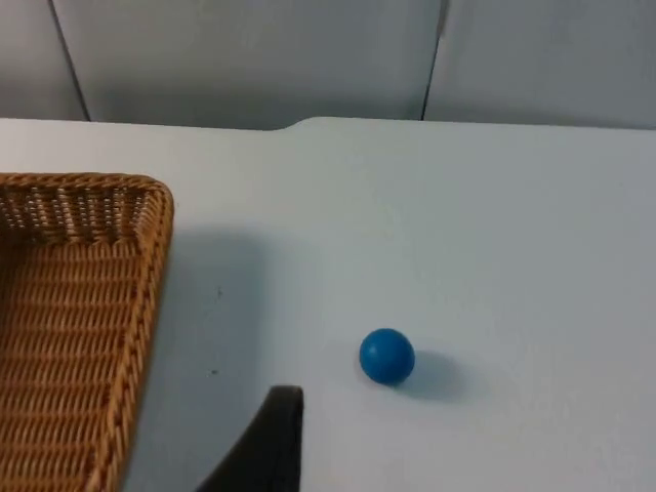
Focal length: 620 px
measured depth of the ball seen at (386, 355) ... 46.4 centimeters
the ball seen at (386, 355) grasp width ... 4.2 centimeters
